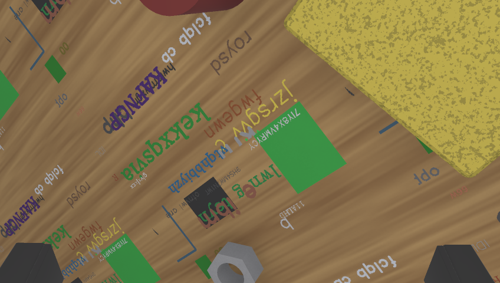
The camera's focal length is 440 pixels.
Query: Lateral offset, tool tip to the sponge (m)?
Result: 0.064 to the right
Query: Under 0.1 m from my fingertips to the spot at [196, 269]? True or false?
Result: False
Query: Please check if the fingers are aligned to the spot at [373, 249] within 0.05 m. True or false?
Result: False
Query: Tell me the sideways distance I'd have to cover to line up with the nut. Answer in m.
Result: 0.004 to the left
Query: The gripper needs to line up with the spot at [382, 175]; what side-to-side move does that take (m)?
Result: 0.064 to the right
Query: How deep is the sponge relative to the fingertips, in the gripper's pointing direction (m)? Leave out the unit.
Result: 0.081
